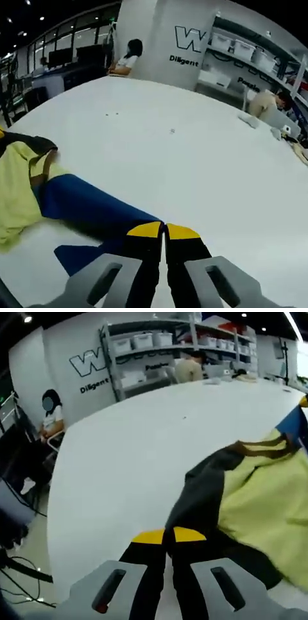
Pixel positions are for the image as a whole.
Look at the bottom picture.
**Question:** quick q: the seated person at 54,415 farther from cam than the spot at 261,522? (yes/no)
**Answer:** Yes

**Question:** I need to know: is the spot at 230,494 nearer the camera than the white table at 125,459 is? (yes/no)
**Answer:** Yes

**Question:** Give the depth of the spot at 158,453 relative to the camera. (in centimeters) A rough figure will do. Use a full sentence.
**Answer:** The estimated depth of the spot at 158,453 from the camera is 31cm.

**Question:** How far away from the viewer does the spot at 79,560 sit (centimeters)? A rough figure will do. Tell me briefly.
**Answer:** The depth of the spot at 79,560 is 16cm.

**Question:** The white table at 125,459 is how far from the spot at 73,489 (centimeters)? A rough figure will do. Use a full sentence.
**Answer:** Measured point to point, the spot at 73,489 and the white table at 125,459 are 15cm apart.

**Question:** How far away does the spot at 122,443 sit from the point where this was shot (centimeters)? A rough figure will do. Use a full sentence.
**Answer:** Looking through the camera, the spot at 122,443 is about 39cm away.

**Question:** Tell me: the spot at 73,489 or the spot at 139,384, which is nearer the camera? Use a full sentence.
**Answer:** The nearer to the camera, of the spot at 73,489 and the spot at 139,384, is the spot at 73,489.

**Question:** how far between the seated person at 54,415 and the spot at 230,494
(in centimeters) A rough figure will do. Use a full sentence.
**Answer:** In the real scene, the seated person at 54,415 and the spot at 230,494 are separated by 185cm, point to point.

